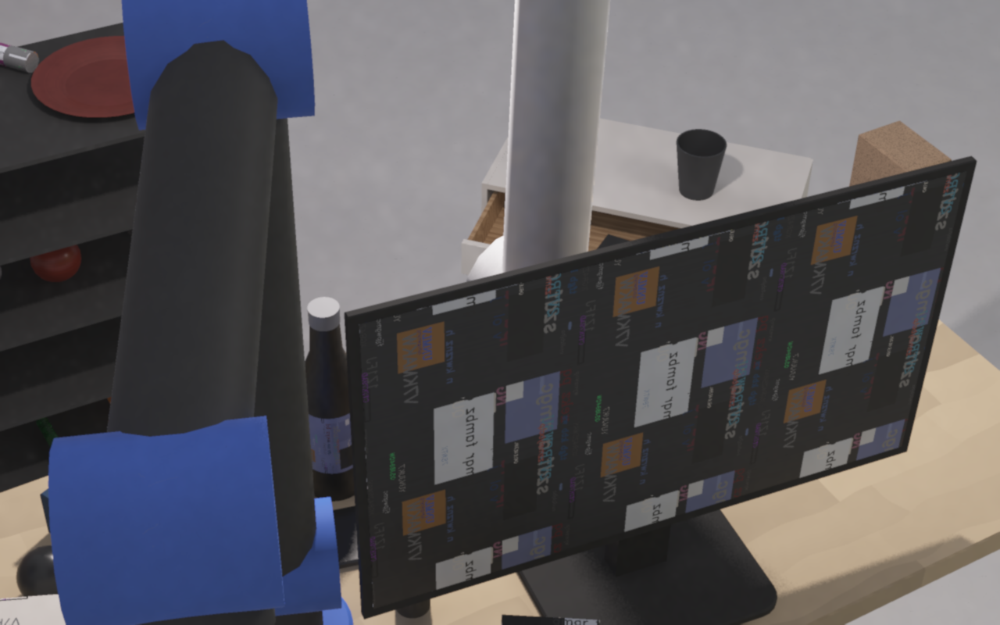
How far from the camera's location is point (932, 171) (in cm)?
142.6

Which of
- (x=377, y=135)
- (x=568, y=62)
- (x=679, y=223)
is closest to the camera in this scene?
(x=568, y=62)

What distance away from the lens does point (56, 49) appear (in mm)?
2620

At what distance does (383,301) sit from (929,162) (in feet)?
3.939

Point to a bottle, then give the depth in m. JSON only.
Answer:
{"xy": [328, 403], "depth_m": 1.614}

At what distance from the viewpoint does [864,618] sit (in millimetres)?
2793

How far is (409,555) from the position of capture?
4.795 feet

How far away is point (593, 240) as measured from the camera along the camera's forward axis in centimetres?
300.5

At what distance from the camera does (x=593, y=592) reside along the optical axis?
1602 mm

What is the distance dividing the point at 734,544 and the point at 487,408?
0.387 m

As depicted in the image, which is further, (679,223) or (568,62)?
(679,223)

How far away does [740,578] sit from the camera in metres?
1.618

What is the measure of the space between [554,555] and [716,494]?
16.8 cm

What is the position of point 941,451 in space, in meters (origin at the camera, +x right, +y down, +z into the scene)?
(0.465, 0.146, 1.771)

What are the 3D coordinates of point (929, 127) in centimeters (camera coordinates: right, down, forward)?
(100.0, -43.0, 391.8)

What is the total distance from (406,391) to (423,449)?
0.231ft

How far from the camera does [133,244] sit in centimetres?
92.3

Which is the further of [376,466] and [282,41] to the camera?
[376,466]
